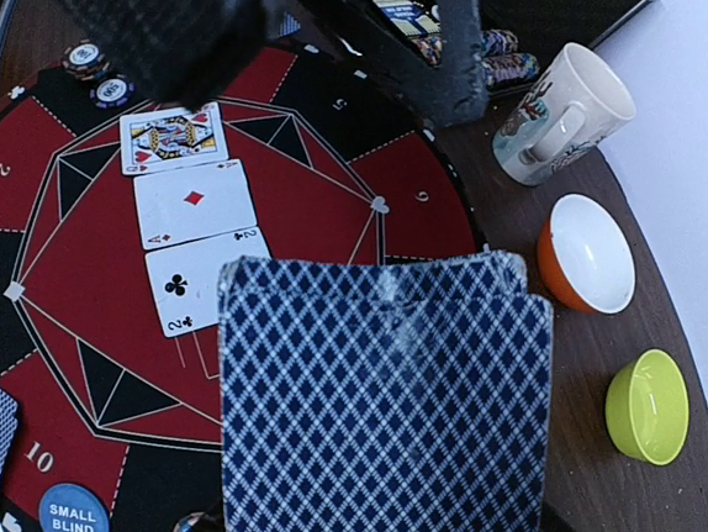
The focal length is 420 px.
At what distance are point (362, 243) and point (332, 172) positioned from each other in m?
0.067

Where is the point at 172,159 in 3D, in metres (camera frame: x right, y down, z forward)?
(-0.141, -0.081, 0.296)

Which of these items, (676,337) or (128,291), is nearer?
(128,291)

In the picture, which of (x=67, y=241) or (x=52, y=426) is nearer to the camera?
(x=52, y=426)

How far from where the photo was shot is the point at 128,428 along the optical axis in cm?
22.2

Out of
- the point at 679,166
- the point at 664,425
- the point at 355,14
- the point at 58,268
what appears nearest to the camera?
the point at 355,14

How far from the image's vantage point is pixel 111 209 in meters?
0.267

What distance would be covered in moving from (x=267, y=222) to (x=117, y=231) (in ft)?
0.363

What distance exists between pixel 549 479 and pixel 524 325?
1.049 feet

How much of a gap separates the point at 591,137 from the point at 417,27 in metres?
0.231

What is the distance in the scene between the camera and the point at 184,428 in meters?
0.234

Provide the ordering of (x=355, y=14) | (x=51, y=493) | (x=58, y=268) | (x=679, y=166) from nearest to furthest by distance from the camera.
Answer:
(x=355, y=14) < (x=51, y=493) < (x=58, y=268) < (x=679, y=166)

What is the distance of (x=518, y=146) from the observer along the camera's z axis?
37.9 centimetres

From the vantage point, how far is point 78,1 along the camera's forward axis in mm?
39

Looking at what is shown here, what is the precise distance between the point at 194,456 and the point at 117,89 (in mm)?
295

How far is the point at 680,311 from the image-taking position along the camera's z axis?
44.4 centimetres

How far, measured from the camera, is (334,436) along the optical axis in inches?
2.62

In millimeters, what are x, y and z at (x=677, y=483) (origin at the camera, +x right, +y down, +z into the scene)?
(379, 260, 344)

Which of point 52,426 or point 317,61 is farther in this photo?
point 317,61

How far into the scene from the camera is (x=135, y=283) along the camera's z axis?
256 mm

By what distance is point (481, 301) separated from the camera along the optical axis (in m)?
0.071

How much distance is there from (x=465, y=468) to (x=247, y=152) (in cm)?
30.3

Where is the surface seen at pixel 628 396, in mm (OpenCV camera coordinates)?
(238, 115, 299)
